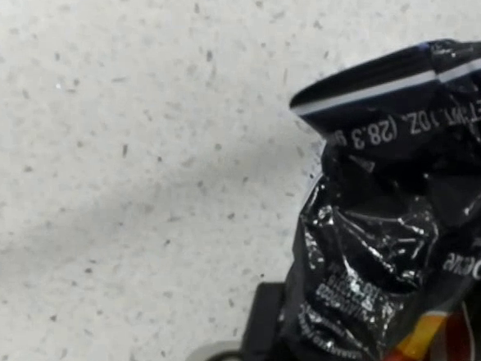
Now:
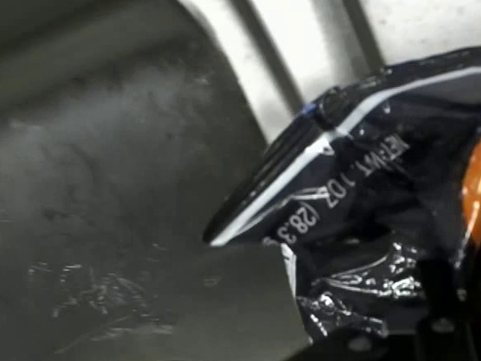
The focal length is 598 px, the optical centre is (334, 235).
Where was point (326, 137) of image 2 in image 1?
moved
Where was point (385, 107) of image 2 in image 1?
moved
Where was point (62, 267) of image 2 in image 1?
out of view
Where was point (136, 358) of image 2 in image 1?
out of view
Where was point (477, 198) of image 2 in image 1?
moved
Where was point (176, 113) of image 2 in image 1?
out of view
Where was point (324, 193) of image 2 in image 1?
moved
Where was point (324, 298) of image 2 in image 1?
moved
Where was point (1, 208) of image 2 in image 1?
out of view
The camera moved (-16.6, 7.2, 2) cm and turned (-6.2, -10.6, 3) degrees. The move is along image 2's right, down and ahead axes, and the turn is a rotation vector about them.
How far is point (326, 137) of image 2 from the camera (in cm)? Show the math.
Same point in image 1: it moved, so can't triangulate
Depth ≈ 13.7 cm
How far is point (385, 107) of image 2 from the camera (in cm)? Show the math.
Same point in image 1: it moved, so can't triangulate
Depth ≈ 13.3 cm
